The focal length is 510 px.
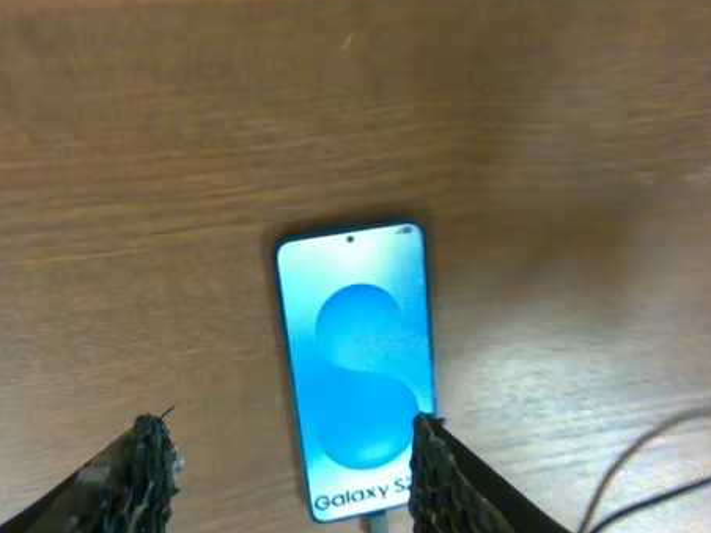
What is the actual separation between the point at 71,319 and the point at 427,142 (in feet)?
0.622

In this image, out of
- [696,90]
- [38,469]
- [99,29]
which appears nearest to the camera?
[99,29]

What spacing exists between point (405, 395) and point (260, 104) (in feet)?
0.533

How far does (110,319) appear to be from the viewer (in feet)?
0.748

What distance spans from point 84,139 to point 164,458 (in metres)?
0.169

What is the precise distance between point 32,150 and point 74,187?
23 millimetres

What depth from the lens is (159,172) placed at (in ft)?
0.728

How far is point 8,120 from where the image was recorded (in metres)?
0.200

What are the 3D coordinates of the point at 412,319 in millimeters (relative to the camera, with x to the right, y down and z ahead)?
(28, 27, 263)

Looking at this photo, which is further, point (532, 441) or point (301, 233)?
point (532, 441)

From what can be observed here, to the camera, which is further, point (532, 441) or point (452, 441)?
point (532, 441)

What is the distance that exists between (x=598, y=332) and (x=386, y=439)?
14.0cm

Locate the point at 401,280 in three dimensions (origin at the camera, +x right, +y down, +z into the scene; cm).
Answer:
(2.2, 0.7, 25.7)

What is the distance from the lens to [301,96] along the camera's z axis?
234 mm

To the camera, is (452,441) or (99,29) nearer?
(452,441)

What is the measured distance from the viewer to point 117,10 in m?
0.205

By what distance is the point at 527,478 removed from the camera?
1.043ft

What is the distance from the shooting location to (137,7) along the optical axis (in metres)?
0.207

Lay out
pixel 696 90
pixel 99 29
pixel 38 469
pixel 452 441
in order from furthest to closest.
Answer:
pixel 696 90, pixel 38 469, pixel 99 29, pixel 452 441

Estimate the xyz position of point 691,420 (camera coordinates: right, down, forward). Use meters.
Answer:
(0.212, 0.098, 0.346)

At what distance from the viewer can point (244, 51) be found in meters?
0.223

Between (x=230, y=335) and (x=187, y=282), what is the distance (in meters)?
0.034

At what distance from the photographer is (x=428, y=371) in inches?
10.71
